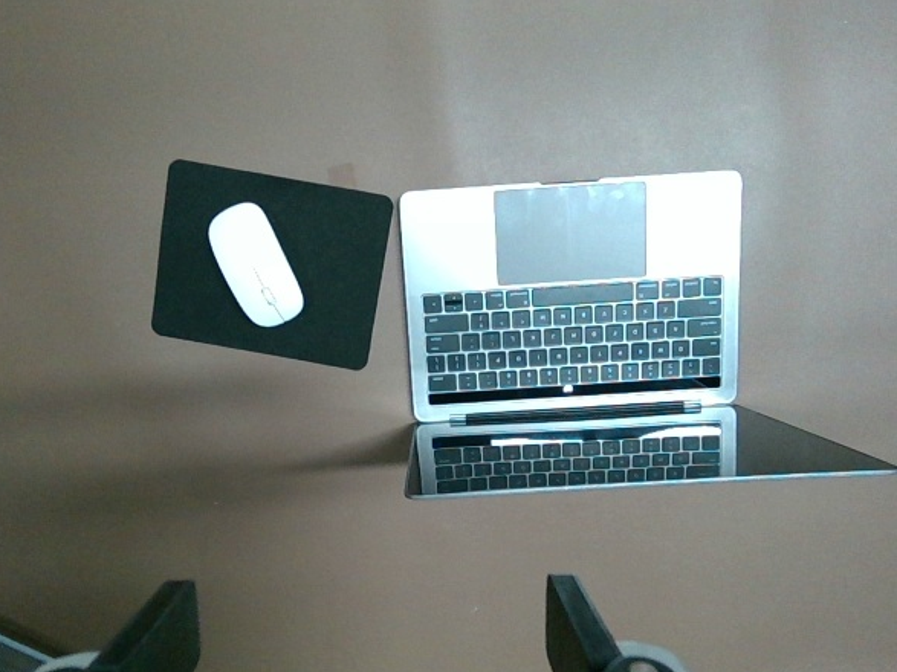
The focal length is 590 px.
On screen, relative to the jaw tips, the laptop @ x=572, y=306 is higher.
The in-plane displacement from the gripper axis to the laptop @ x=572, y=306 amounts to 155 millimeters to the right and 84 millimeters up.
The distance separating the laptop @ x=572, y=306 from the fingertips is 423 millimeters.
